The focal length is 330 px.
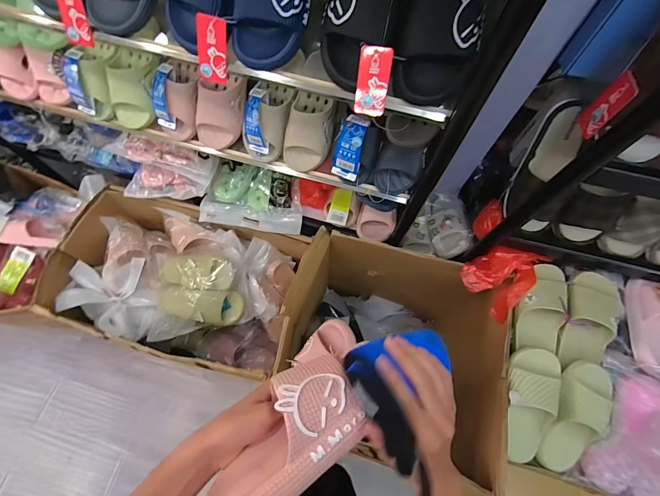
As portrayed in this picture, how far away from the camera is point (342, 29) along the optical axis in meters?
0.47

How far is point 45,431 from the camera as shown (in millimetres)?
1424

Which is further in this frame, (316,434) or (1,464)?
(1,464)

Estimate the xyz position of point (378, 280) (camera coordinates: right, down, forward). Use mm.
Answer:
(173, 114, 1178)

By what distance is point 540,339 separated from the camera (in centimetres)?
73.3

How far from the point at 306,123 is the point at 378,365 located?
0.55m

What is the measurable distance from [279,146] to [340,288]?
0.74 metres

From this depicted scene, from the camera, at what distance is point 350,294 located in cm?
138.1

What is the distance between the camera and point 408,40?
0.47 metres

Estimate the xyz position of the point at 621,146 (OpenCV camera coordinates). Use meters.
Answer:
(0.383, -0.133, 0.438)

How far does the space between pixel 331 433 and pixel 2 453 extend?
1.86 meters

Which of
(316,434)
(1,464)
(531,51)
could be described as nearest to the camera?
(316,434)

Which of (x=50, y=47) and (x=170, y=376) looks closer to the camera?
(x=50, y=47)

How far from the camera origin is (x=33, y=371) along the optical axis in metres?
1.52

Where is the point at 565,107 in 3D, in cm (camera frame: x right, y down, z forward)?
(44.2, -26.3, 62.5)

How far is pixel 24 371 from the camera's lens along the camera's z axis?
151.7cm

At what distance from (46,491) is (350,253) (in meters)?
1.54

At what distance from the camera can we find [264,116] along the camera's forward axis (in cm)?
70.9

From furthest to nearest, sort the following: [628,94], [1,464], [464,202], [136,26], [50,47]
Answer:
[1,464], [464,202], [50,47], [136,26], [628,94]

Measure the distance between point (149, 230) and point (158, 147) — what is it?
16.13 inches

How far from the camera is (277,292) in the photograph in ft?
3.68

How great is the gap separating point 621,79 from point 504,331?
518mm

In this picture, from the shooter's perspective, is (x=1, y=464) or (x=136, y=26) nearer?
(x=136, y=26)
